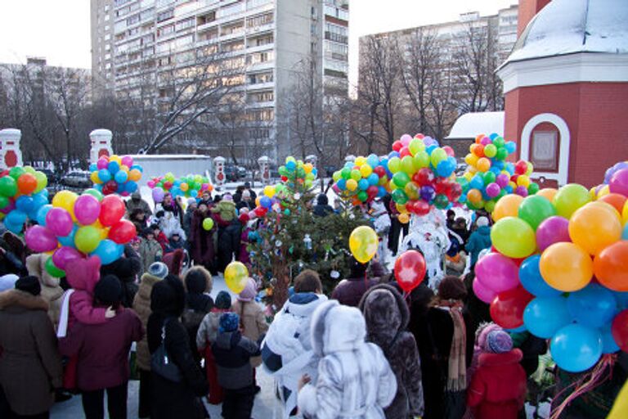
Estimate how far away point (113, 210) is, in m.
5.020
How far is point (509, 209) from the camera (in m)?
3.570
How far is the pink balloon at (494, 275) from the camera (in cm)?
321.5
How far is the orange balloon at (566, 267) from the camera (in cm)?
266.4
